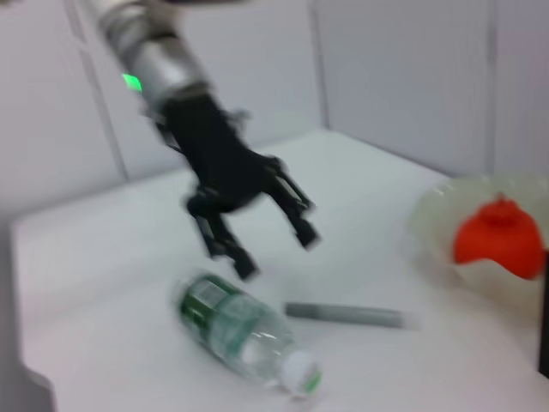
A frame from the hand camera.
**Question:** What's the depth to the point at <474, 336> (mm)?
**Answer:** 461

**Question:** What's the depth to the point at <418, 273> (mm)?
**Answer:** 556

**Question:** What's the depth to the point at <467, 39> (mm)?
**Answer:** 658

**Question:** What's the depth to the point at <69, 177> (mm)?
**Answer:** 877

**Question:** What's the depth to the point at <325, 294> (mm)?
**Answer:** 545

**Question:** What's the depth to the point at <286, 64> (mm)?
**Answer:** 961

